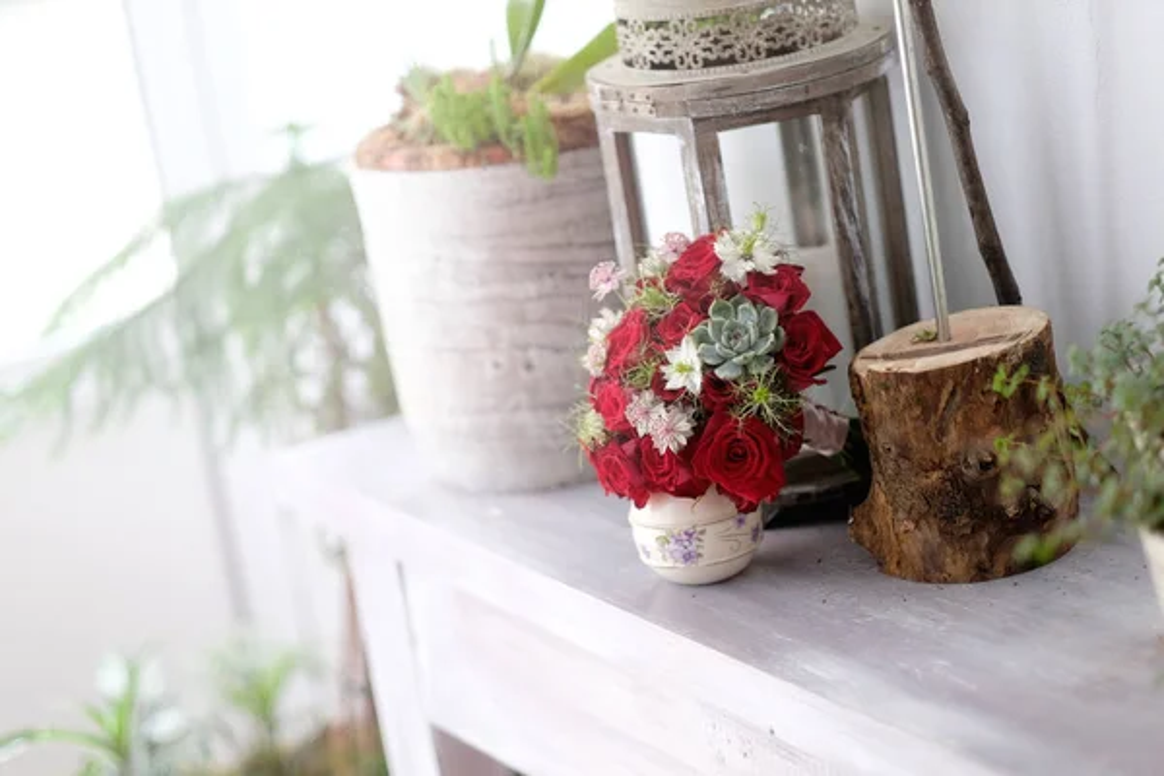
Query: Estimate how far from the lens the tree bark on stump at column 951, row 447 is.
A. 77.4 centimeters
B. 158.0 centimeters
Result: B. 158.0 centimeters
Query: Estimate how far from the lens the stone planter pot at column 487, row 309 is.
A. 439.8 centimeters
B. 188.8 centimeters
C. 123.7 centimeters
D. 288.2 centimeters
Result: B. 188.8 centimeters
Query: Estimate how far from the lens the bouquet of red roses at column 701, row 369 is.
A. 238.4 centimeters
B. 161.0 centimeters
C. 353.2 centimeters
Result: B. 161.0 centimeters
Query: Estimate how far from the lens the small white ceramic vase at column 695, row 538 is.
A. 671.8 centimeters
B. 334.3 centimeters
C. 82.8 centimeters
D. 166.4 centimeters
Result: D. 166.4 centimeters
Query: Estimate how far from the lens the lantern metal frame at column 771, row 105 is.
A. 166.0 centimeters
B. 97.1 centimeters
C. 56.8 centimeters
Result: A. 166.0 centimeters
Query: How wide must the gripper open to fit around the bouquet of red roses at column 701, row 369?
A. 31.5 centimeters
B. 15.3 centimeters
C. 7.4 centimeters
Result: B. 15.3 centimeters
